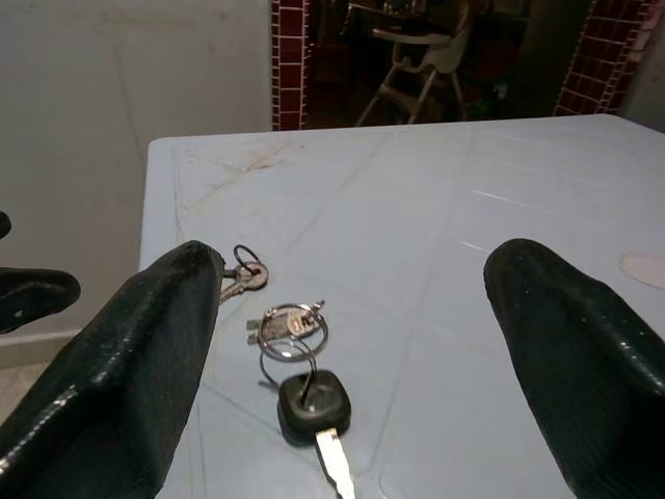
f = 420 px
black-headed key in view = Yes
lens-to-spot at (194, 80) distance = 0.854 metres
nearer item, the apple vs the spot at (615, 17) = Not in frame
